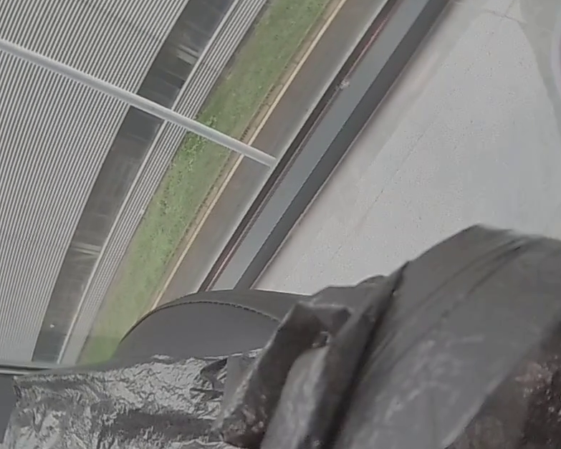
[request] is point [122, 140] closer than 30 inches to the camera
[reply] yes
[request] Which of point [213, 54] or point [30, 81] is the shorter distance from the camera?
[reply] point [30, 81]
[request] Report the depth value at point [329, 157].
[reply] about 26.8 inches
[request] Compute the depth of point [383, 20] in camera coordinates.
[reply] about 25.5 inches
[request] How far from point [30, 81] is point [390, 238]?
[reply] about 23.3 inches
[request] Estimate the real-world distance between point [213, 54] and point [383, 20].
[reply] about 13.5 inches
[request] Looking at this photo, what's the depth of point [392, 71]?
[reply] about 25.2 inches
